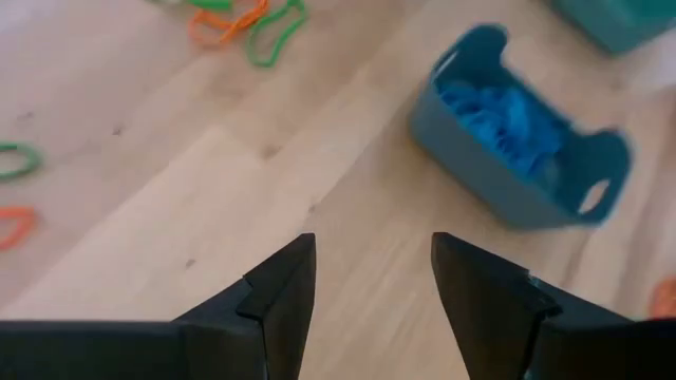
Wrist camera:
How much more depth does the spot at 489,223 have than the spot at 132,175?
5.3 cm

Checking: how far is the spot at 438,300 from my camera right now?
24.0 cm

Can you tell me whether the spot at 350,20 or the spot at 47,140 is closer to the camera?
the spot at 47,140

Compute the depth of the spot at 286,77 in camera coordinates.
26.9 cm

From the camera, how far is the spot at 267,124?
25.2 cm

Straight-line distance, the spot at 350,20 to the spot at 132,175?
21.9 cm

